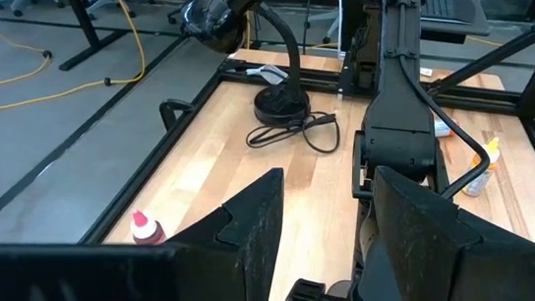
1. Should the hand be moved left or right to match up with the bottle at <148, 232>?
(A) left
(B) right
A
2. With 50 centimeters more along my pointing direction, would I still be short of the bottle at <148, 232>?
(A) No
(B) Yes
A
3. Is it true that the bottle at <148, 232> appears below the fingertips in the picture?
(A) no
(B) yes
B
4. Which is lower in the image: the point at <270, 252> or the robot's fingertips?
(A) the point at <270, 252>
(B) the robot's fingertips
A
